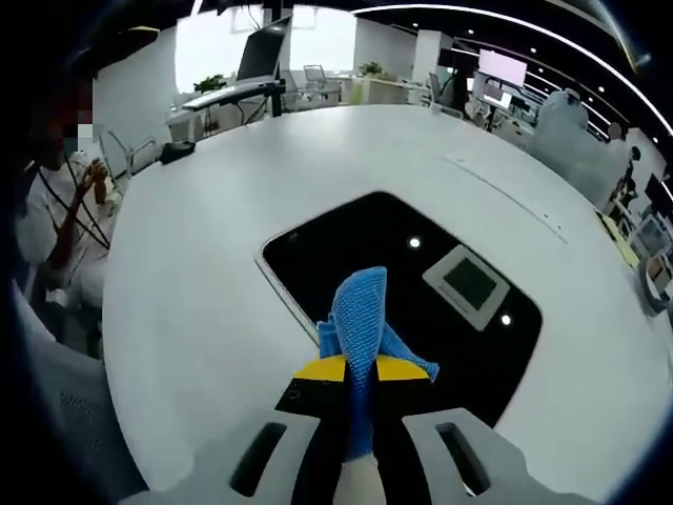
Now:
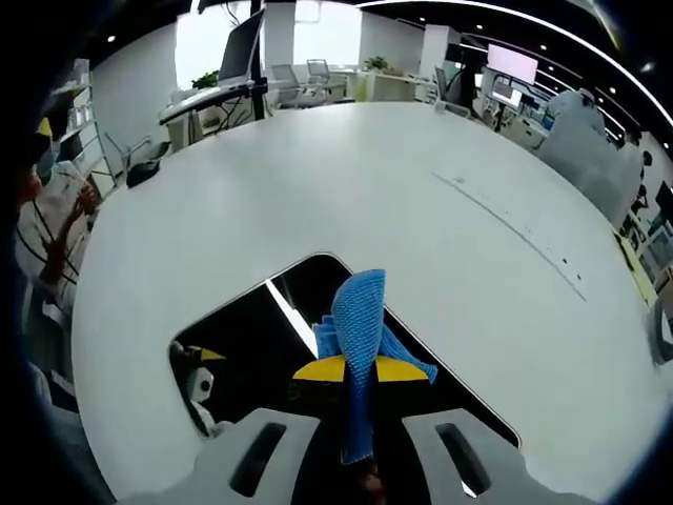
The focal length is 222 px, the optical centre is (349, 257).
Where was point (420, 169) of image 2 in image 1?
[430, 153]
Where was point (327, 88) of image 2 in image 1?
[323, 94]
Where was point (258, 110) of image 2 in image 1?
[276, 108]
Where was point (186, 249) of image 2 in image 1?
[260, 194]
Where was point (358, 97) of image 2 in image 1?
[353, 102]
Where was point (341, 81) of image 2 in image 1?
[336, 86]
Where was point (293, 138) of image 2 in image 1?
[325, 128]
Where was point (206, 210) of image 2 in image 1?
[269, 171]
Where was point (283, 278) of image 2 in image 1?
[357, 204]
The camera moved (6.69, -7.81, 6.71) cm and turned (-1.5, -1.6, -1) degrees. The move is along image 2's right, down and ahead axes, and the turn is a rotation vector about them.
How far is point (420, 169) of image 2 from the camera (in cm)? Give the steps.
Same point in image 1: (430, 153)
Lens distortion: too large to triangulate
Estimated depth ≈ 30.0 cm
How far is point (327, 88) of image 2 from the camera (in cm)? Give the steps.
Same point in image 1: (323, 94)
Lens distortion: too large to triangulate
Estimated depth ≈ 306.6 cm
